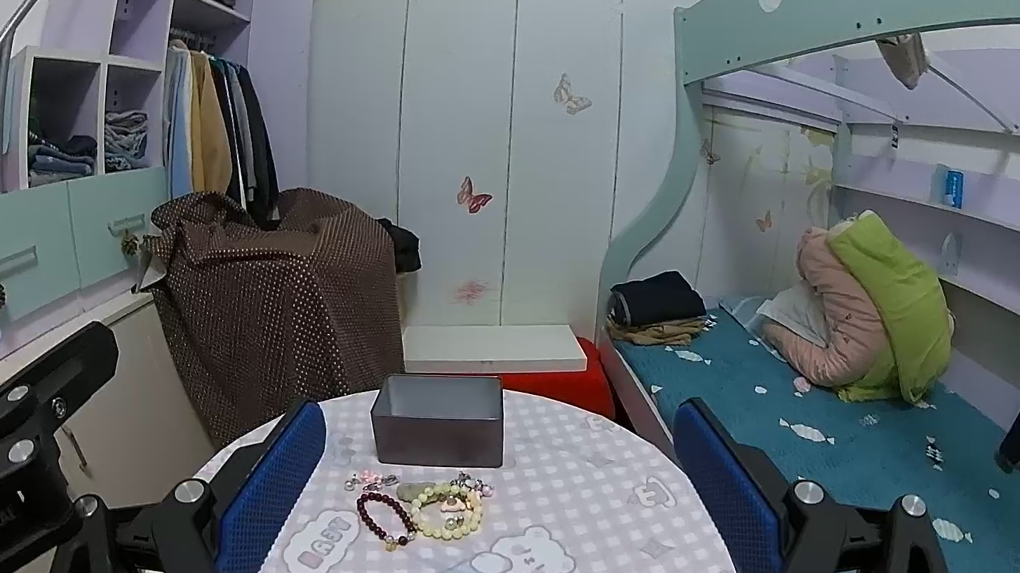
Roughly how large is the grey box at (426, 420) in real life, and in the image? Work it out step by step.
True span ≈ 13.9 cm
Edges: (371, 419), (503, 423)
Span in the image = √((503 - 371)² + (423 - 419)²) = 132 px
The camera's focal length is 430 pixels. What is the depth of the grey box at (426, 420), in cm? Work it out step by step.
Distance from the camera = focal length × true span / span in the image = 430 × 13.9 / 132 = 45.3 cm
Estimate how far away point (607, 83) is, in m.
1.426
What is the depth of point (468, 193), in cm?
152.4
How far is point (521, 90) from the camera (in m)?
1.427
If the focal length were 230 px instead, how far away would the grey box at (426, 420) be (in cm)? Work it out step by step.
Distance from the camera = focal length × true span / span in the image = 230 × 13.9 / 132 = 24.2 cm
